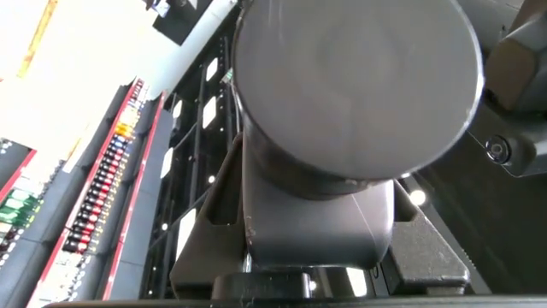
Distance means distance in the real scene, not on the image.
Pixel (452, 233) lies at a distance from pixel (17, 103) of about 2.83 metres.
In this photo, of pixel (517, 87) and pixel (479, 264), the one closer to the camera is pixel (517, 87).
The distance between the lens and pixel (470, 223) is 2.29 metres.
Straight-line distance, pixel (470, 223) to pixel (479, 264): 0.33 metres.
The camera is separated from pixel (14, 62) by 0.62 metres.
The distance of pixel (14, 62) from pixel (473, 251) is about 2.84 metres.
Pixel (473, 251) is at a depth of 2.18 metres.
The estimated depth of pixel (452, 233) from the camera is 2.34 metres.
